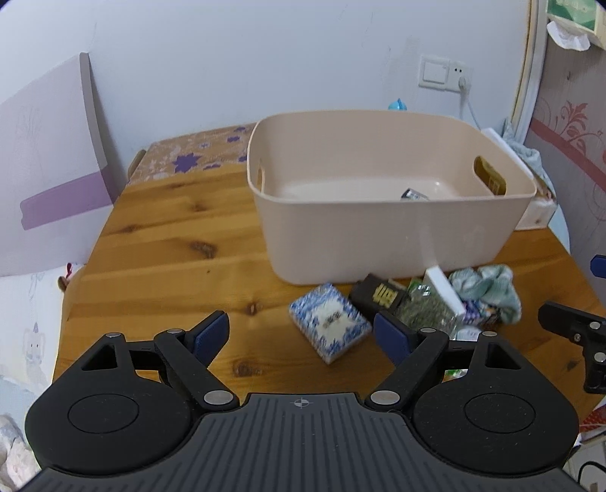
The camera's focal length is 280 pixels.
Comparing how far pixel (536, 255) and pixel (149, 199) are from the camera, the nearer is pixel (536, 255).
Comparing how far pixel (522, 289) and pixel (151, 247) are from the camera, the nearer is pixel (522, 289).
Comparing how far pixel (508, 243) and pixel (186, 28) are from the camera, the nearer is pixel (508, 243).
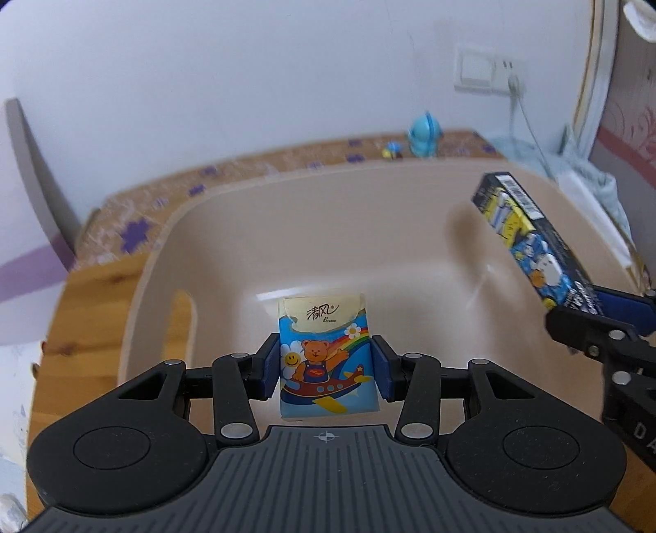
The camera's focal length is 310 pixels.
Comparing how far pixel (514, 74) and pixel (402, 220) are from the camera, the nearer is pixel (402, 220).
Comparing how far pixel (445, 291) and pixel (531, 100) are from the camera, the nearer is pixel (445, 291).
Comparing how far pixel (478, 302) and pixel (334, 98) are from the camera, the nearer is pixel (478, 302).
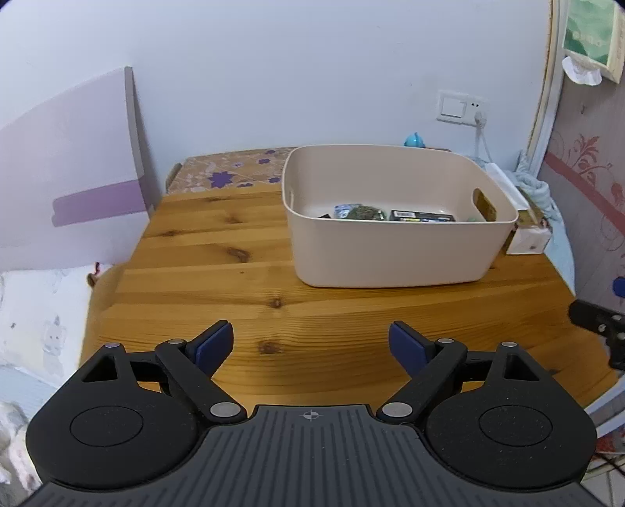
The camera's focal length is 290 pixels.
Comparing how far pixel (354, 327) and pixel (82, 193) are from the camera, the nearer is pixel (354, 327).
Comparing how far pixel (487, 320) and pixel (499, 98) are from the camera, the nearer is pixel (487, 320).
Comparing how far pixel (250, 19) and pixel (267, 294) are from the camera, the nearer is pixel (267, 294).
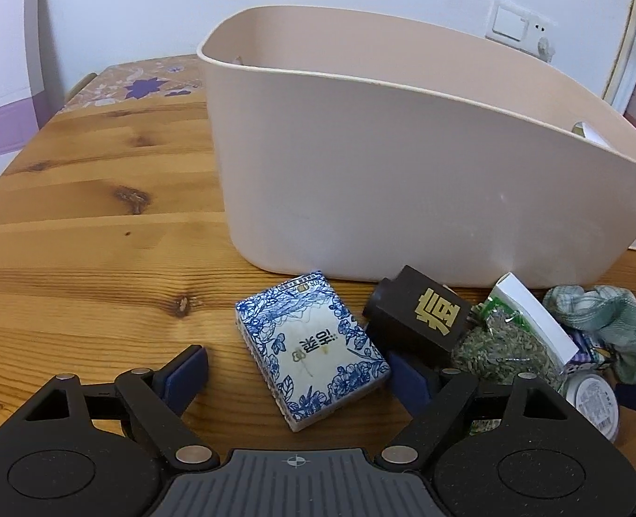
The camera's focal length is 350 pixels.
Comparing how far pixel (140, 432) and pixel (291, 61) are from the camera, the nearer is pixel (140, 432).
Comparing how far pixel (469, 92) and pixel (171, 311) are from the camera, the nearer is pixel (171, 311).
Comparing how far pixel (329, 516) and pixel (403, 312) are from the camera, the nearer is pixel (329, 516).
